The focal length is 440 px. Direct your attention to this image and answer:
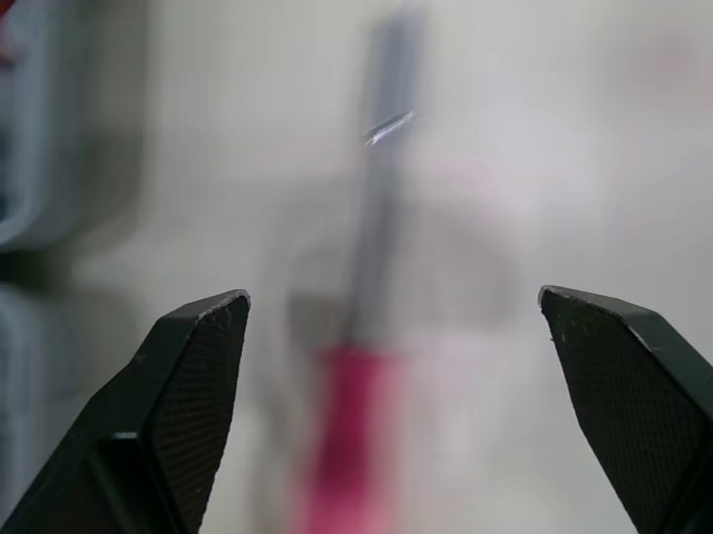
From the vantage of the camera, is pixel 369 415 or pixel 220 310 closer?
pixel 220 310

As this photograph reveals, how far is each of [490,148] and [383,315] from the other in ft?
0.167

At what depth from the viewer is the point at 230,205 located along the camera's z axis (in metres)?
0.114

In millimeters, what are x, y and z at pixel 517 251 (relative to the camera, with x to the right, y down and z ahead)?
(41, -4, 109)

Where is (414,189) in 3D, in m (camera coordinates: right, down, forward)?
(0.015, -0.020, 0.111)

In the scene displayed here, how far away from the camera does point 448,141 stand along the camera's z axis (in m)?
0.111

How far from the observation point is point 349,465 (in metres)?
0.105

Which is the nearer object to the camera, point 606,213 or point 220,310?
point 220,310

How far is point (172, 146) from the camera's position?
0.376ft

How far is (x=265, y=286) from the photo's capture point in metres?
0.112

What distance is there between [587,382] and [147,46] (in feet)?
0.440

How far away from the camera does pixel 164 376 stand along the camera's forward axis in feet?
0.203

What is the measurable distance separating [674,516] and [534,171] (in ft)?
0.254

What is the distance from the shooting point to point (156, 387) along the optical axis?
0.060 metres

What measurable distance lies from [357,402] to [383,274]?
0.033m

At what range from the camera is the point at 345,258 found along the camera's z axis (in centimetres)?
11.1

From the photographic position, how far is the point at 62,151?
0.352ft

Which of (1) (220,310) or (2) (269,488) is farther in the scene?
(2) (269,488)

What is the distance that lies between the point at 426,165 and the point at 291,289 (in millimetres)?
47

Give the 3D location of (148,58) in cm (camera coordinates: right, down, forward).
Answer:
(-5.6, -5.6, 11.6)
